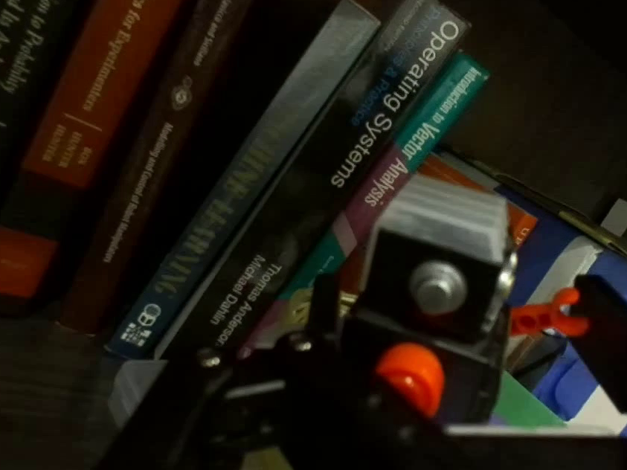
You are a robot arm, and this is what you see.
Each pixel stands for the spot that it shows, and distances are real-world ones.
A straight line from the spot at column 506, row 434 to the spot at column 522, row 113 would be 51 cm long.
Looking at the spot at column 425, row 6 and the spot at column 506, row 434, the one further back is the spot at column 425, row 6.
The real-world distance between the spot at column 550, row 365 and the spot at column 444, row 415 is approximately 20 cm.
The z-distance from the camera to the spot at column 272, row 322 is 32 cm.
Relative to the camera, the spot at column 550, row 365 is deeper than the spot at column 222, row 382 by 18 cm.
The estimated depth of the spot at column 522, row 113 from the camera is 54 cm.
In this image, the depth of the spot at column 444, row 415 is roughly 12 cm.
